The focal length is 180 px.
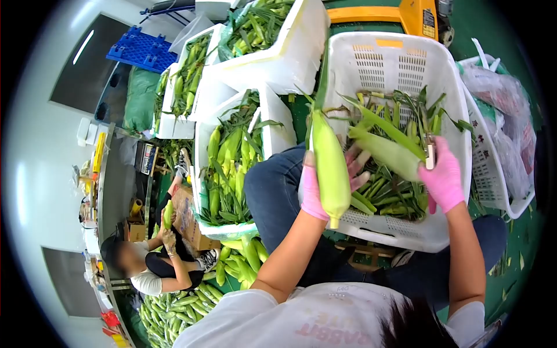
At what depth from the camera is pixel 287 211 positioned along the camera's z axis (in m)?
0.43

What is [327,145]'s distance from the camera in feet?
1.04

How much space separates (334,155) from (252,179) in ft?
0.73

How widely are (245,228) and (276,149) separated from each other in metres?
0.30

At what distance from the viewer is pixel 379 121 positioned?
27.3cm

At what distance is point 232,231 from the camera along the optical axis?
25.31 inches

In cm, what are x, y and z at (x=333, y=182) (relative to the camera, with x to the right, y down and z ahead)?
(9.8, 1.9, 29.4)

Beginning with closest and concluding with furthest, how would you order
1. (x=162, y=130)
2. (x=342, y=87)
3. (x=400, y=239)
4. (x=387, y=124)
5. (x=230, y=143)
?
(x=387, y=124) < (x=400, y=239) < (x=342, y=87) < (x=230, y=143) < (x=162, y=130)

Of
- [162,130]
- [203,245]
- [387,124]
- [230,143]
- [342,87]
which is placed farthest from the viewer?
[162,130]

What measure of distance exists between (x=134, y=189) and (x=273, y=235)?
2.62 meters

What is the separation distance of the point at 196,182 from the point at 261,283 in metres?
0.61

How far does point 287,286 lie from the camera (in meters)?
0.34

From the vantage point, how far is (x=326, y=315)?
0.18 m

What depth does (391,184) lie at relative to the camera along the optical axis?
56.5 centimetres

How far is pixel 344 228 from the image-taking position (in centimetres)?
40.7

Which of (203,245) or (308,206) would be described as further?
(203,245)

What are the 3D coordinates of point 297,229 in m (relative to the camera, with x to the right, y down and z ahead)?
(0.045, 0.121, 0.357)

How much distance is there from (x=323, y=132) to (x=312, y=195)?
0.402 feet

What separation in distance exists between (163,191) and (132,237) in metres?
0.69

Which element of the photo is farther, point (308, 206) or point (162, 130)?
point (162, 130)

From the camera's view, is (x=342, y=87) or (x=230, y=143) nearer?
(x=342, y=87)

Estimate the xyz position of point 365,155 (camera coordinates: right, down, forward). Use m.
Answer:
(0.177, -0.031, 0.319)

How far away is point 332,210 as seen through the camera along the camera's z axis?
297 millimetres
